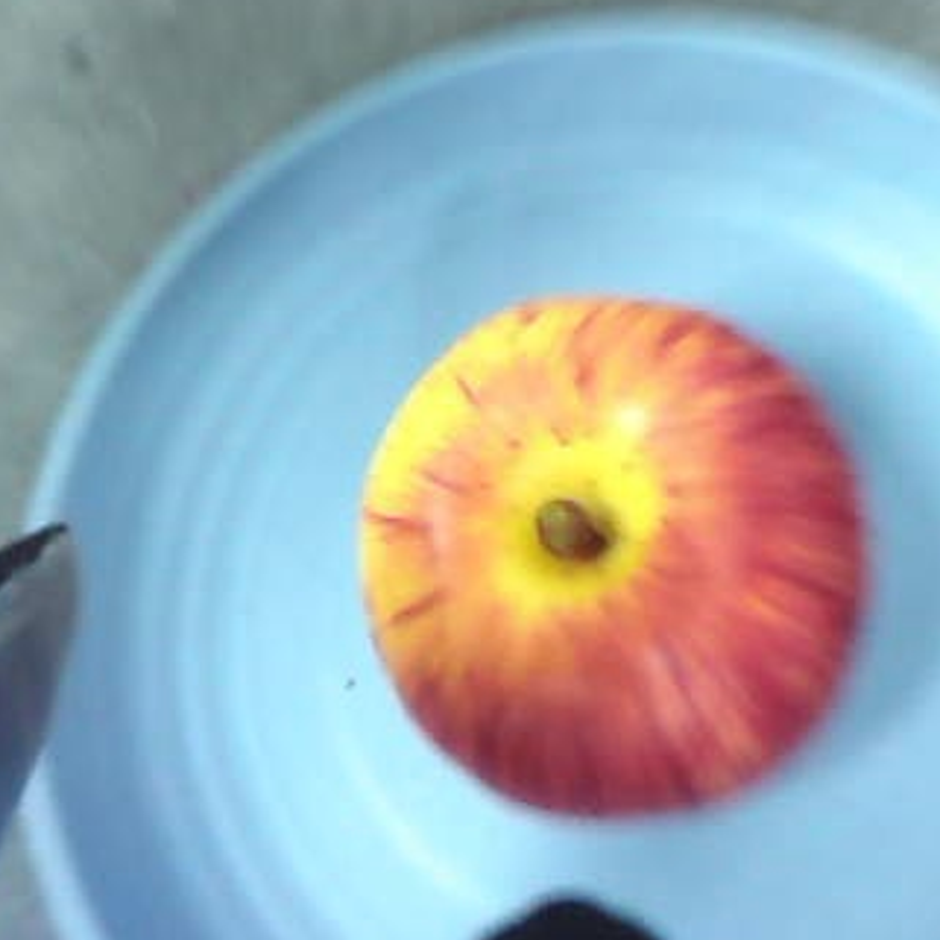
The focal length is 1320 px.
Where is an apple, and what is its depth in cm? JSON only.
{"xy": [616, 557], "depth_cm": 17.0}
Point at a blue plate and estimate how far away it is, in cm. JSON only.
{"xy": [256, 838], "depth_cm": 22.0}
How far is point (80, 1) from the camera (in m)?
0.282
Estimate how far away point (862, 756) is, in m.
0.215
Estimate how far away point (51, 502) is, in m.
0.220
